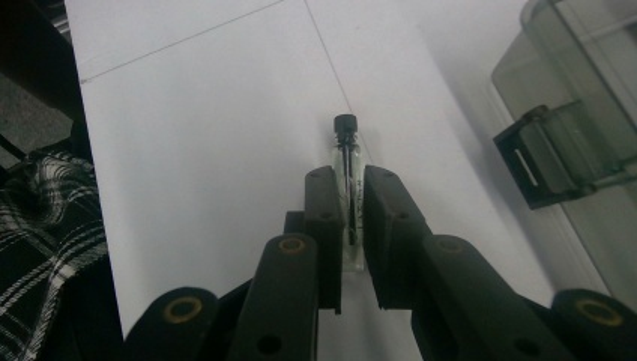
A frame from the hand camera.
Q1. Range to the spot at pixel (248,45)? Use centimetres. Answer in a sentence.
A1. Relative to the camera, the spot at pixel (248,45) sits at a depth of 13.7 centimetres.

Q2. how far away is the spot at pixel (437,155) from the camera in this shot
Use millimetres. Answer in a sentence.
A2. Seen from the camera, the spot at pixel (437,155) lies at a depth of 118 millimetres.

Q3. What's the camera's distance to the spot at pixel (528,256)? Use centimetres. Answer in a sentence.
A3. Seen from the camera, the spot at pixel (528,256) lies at a depth of 10.7 centimetres.

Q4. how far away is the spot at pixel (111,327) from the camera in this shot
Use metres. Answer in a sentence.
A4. The spot at pixel (111,327) lies at roughly 0.141 metres from the camera.

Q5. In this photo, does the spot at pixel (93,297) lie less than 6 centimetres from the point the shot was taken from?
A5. no

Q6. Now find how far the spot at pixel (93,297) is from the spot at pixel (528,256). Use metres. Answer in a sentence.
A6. The distance separating the spot at pixel (528,256) and the spot at pixel (93,297) is roughly 0.173 metres.

